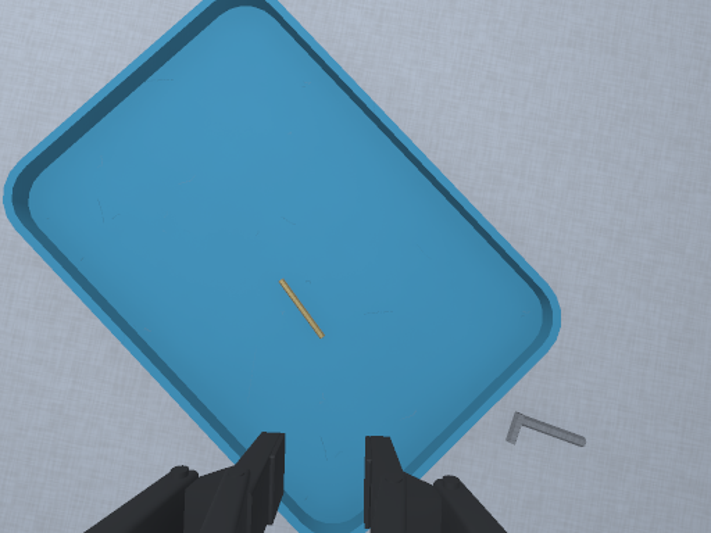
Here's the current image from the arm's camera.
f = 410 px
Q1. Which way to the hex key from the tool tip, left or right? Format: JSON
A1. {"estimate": "right"}

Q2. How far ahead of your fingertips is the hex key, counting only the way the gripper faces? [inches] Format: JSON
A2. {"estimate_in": 3.5}

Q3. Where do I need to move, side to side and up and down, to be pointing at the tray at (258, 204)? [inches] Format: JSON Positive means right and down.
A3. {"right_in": -1.8, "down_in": -4.1}

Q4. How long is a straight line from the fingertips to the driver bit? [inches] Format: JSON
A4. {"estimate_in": 3.9}

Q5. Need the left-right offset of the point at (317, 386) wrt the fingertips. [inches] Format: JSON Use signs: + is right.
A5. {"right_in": -0.5}

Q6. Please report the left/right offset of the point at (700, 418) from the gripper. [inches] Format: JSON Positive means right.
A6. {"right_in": 8.3}

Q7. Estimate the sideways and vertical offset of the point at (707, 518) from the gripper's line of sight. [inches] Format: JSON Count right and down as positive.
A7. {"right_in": 8.3, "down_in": 2.9}

